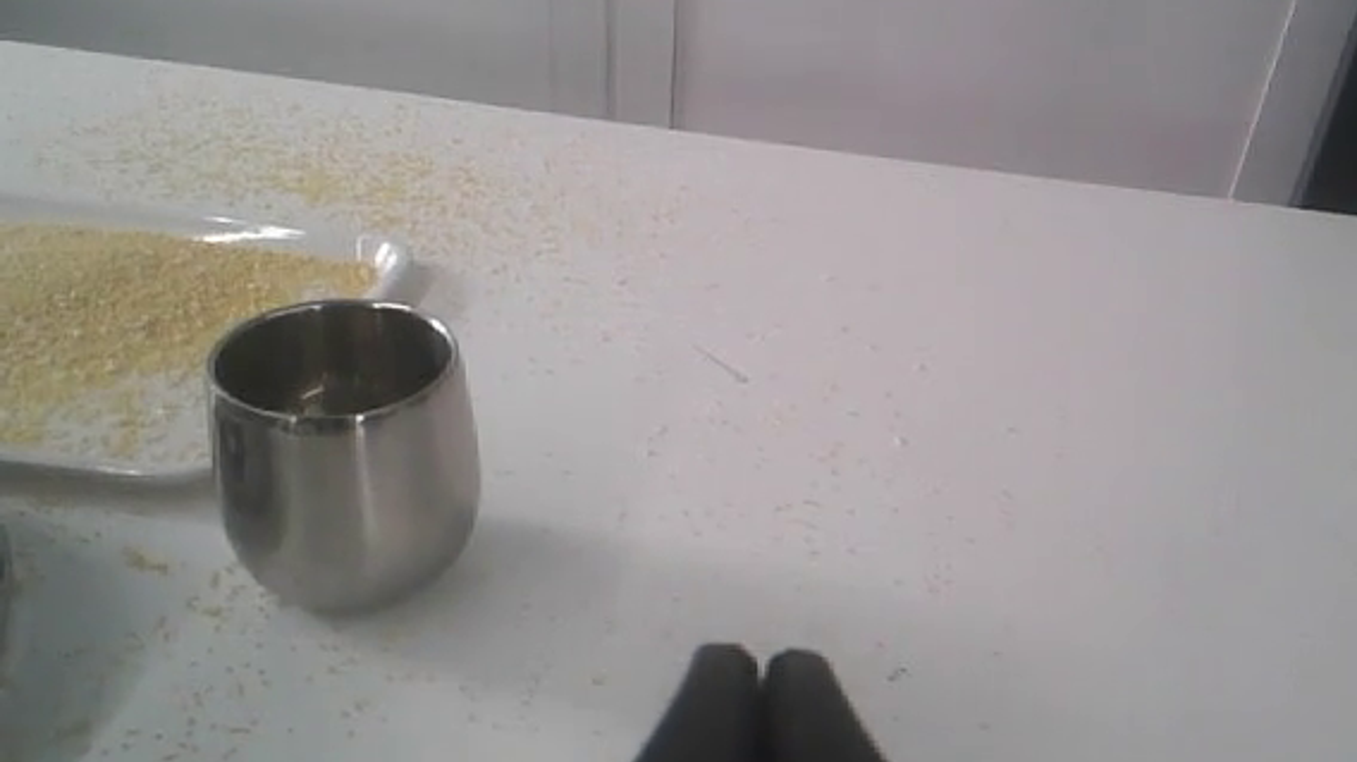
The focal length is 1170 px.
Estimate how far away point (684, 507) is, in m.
0.42
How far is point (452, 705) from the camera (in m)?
0.34
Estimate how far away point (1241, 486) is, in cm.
45.7
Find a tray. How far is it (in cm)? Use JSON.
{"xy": [168, 455], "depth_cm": 42.2}
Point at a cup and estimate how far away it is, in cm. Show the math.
Pixel: (338, 395)
Opposite edges: (319, 301), (370, 607)
Apparent size = √((370 - 319)² + (607 - 301)²) = 310 px
Physical size ≈ 9.6 cm
Depth = focal length · physical size / apparent size = 1170 · 9.6 / 310 = 36.2 cm
